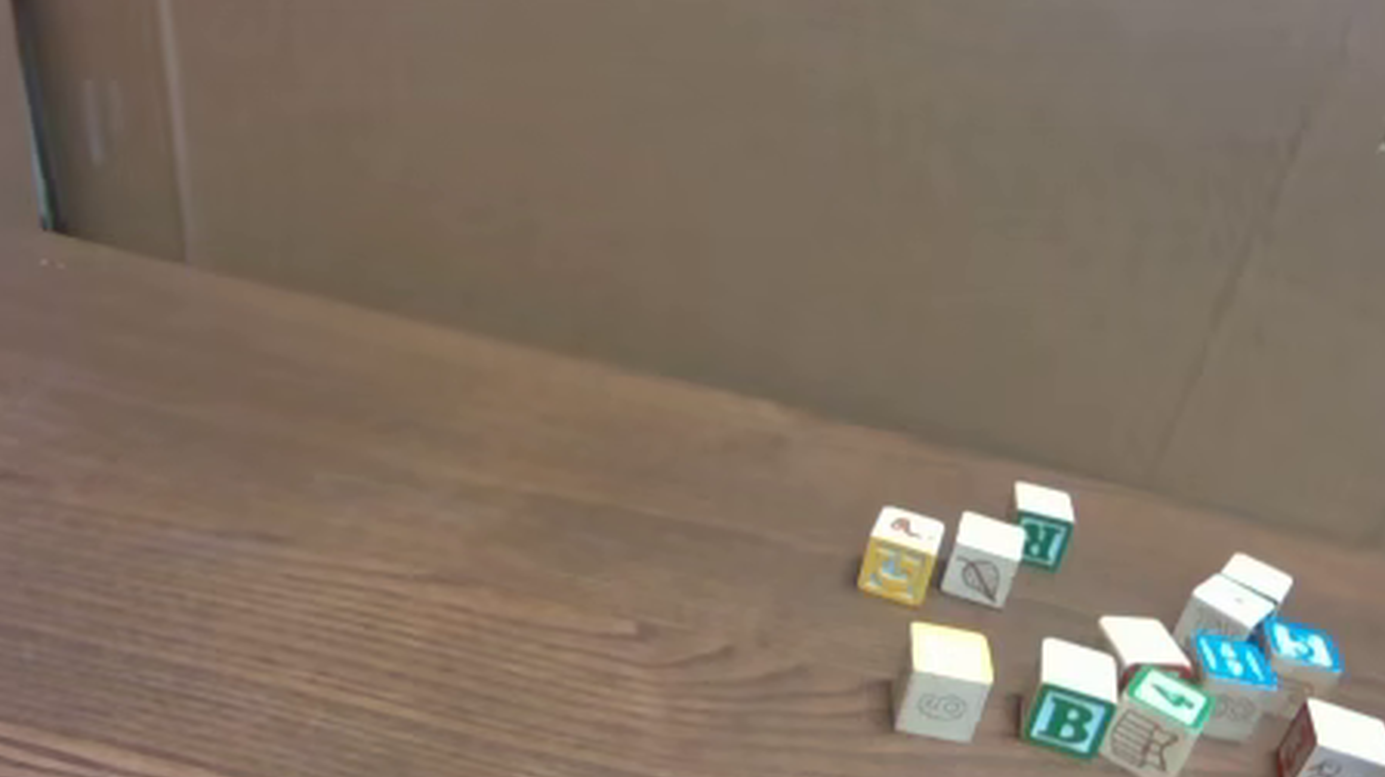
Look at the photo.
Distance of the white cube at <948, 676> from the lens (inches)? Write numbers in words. fourteen inches
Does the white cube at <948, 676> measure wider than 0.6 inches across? yes
